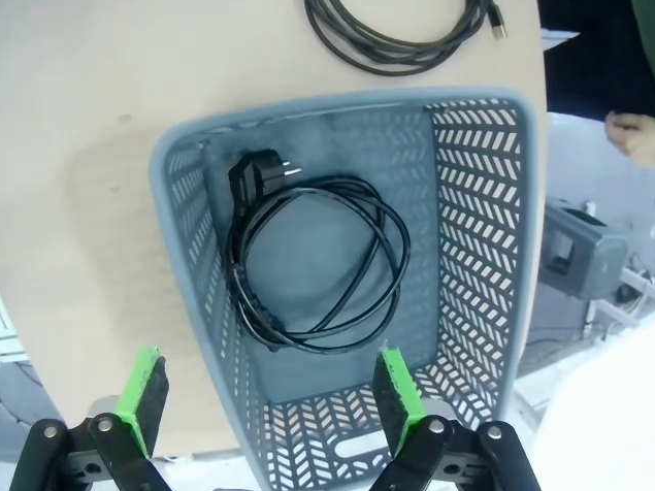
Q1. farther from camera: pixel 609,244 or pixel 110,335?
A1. pixel 609,244

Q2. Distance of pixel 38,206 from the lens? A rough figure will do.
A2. 26cm

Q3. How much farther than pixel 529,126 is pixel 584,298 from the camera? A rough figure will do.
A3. 92cm

